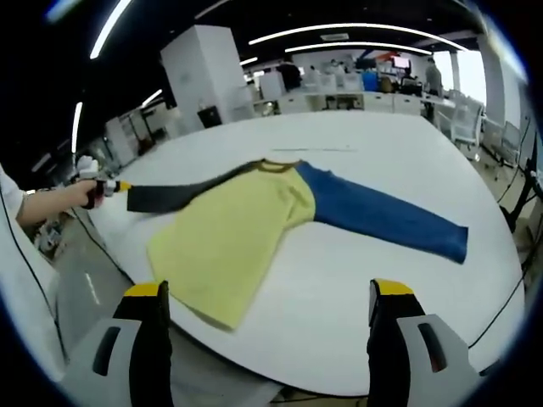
Q: Depth to the table located at (356, 327), please. In cm, please. A rough figure will do. Format: JSON
A: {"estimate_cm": 15}
Q: Which is closest to the camera between the white pillar located at (204, 72) and pixel (278, 55)? Format: JSON
A: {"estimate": "white pillar located at (204, 72)"}
Q: Tell me the distance from the camera to pixel (330, 280). In cm, please. A rough figure will do. Format: JSON
A: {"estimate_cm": 22}
Q: I'm wondering how far the table located at (356, 327) is from the white pillar located at (204, 72). In cm, please. A rough figure will do. Format: JSON
A: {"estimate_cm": 331}
Q: How much is the distance from pixel (278, 55) to pixel (330, 280)? In cm, please. A rough figure will do. Format: JSON
A: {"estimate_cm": 694}
